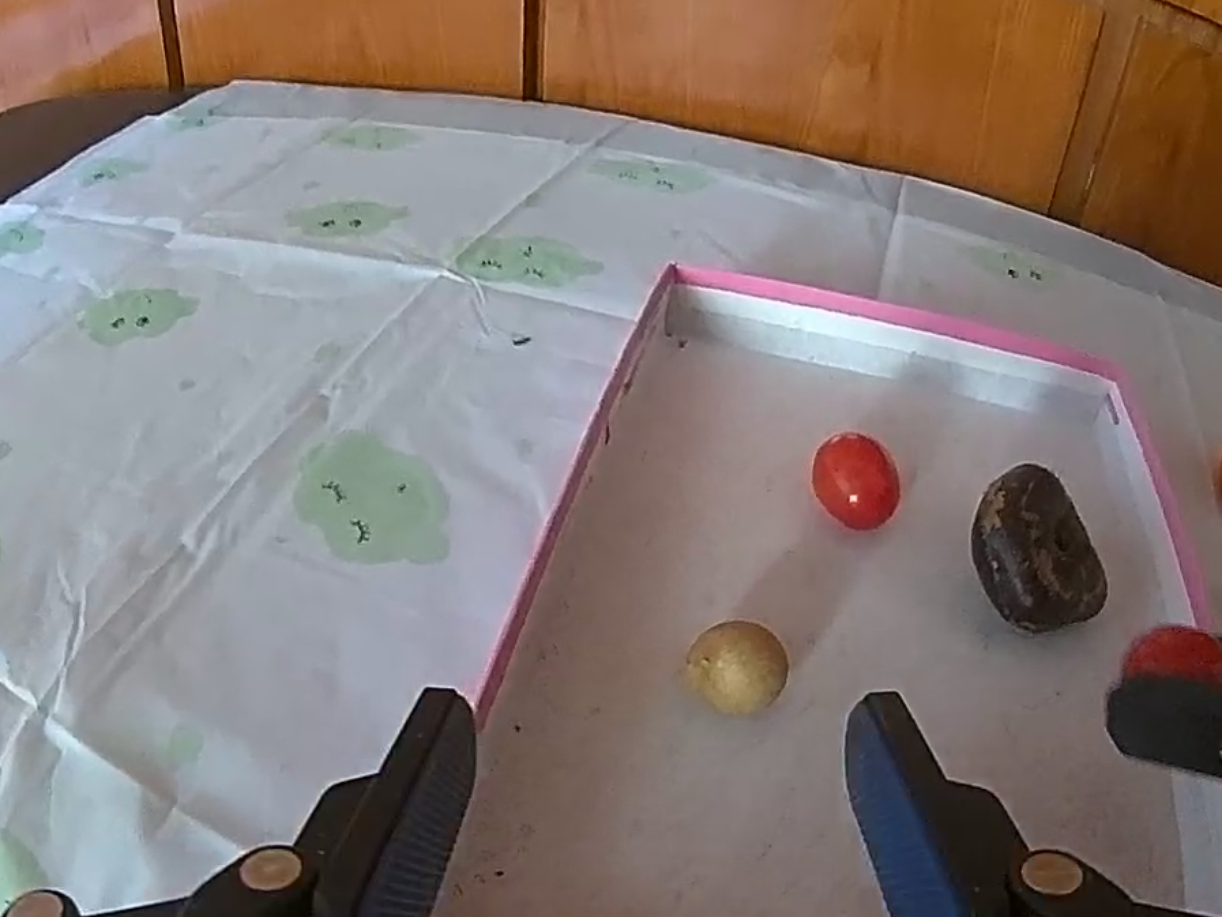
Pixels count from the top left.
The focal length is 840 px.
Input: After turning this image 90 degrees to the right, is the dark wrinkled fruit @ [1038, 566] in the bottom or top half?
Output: Bottom
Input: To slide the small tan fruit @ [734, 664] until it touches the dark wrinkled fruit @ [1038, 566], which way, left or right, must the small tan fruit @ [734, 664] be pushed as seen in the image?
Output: Right
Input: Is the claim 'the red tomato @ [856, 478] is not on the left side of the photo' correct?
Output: Yes
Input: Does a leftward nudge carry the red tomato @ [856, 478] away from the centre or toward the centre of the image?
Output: Toward the centre
